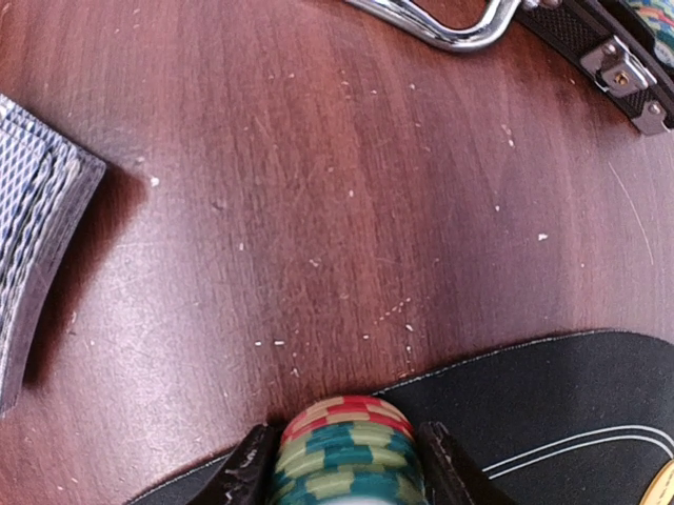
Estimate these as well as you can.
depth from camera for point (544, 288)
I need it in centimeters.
11 centimeters

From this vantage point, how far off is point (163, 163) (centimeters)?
9 centimeters

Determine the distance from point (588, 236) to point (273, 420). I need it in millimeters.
129 millimeters

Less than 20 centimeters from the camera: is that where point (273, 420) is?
yes

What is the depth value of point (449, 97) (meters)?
0.11 meters

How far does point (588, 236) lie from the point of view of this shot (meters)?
0.12 meters

